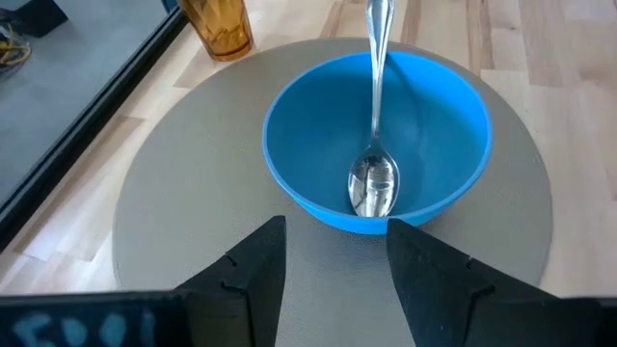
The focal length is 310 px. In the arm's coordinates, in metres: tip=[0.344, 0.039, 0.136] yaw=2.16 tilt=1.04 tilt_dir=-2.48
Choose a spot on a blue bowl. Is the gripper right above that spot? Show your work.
Blue bowl: pixel (299, 135)
Where the gripper would land: (351, 324)
Error right in the picture ~ -0.029 m
Error up in the picture ~ 0.129 m
Picture right, in the arm's axes = (cos(yaw), sin(yaw)) = (cos(2.16), sin(2.16)) = (-0.556, 0.831)
Picture up, in the arm's axes = (-sin(yaw), cos(yaw)) = (-0.831, -0.556)
Move = error right * picture right + error up * picture up = -0.029 * (-0.556, 0.831) + 0.129 * (-0.831, -0.556) = (-0.091, -0.096) m
Goal = tip + move = (0.344, 0.039) + (-0.091, -0.096) = (0.253, -0.057) m
Distance to move = sqrt((-0.091)**2 + (-0.096)**2) = 0.132 m
Lined up (within 0.02 m)? 0.132 >= 0.02, so no
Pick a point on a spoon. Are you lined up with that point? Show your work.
Spoon: pixel (375, 164)
Where the gripper would land: (351, 324)
Error right in the picture ~ 0.028 m
Error up in the picture ~ 0.106 m
Picture right, in the arm's axes = (cos(yaw), sin(yaw)) = (cos(2.16), sin(2.16)) = (-0.556, 0.831)
Picture up, in the arm's axes = (-sin(yaw), cos(yaw)) = (-0.831, -0.556)
Move = error right * picture right + error up * picture up = 0.028 * (-0.556, 0.831) + 0.106 * (-0.831, -0.556) = (-0.104, -0.036) m
Goal = tip + move = (0.344, 0.039) + (-0.104, -0.036) = (0.240, 0.003) m
Distance to move = sqrt((-0.104)**2 + (-0.036)**2) = 0.110 m
Lined up (within 0.02 m)? 0.110 >= 0.02, so no
